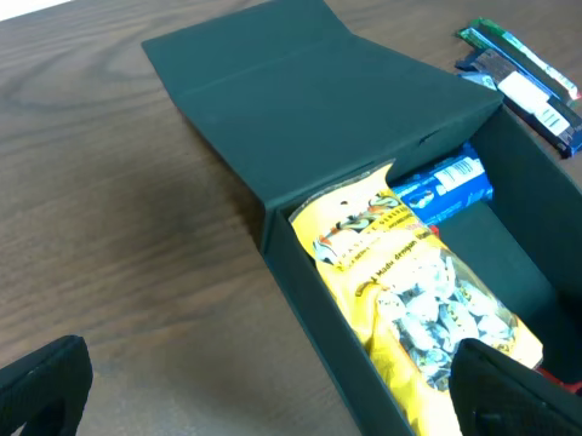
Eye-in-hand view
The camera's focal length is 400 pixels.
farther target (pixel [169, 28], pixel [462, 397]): Pixel [169, 28].
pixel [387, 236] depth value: 0.252 meters.
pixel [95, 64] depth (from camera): 0.366 meters.
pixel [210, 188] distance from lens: 0.330 meters.
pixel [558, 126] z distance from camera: 0.383 meters.
